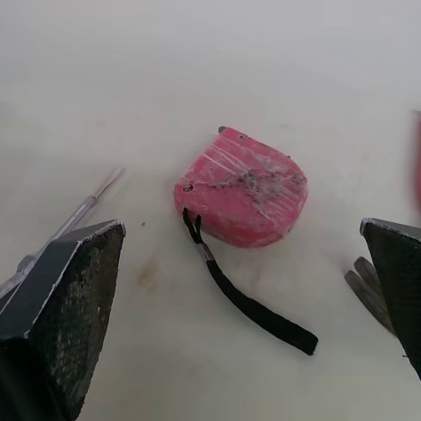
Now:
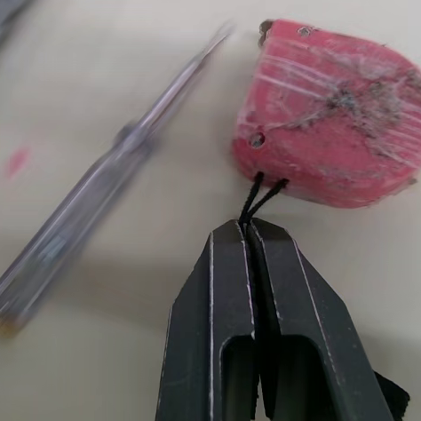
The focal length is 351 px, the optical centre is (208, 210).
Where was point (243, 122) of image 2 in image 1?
moved
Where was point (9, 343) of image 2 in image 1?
out of view
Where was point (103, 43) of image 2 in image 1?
[21, 175]
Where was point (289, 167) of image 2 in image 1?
moved
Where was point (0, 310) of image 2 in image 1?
out of view
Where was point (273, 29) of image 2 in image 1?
moved
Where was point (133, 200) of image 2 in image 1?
hidden
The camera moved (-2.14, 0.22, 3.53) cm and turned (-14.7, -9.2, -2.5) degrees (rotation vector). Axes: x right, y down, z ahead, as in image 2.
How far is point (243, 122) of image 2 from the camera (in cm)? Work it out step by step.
In image 1: it moved, so can't triangulate
Depth by eye ≈ 10.1 cm
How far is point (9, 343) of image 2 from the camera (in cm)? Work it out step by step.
In image 1: out of view, so can't triangulate
Depth by eye ≈ 10.3 cm
